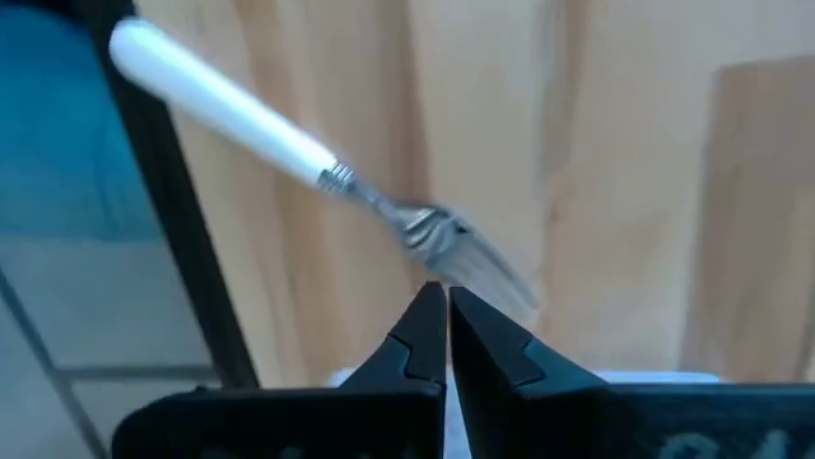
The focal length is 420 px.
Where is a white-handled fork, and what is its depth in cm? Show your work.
Location: (242, 109)
Endpoints: (113, 32), (536, 302)
Apparent span = √((536 − 113)² + (302 − 32)²) = 502 px
Actual span ≈ 17.3 cm
Distance = focal length × actual span / apparent span = 420 × 17.3 / 502 = 14.5 cm
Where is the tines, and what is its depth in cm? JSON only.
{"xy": [461, 255], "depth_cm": 15.3}
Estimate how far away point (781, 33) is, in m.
0.113
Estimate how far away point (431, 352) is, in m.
0.068
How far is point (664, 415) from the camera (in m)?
0.036
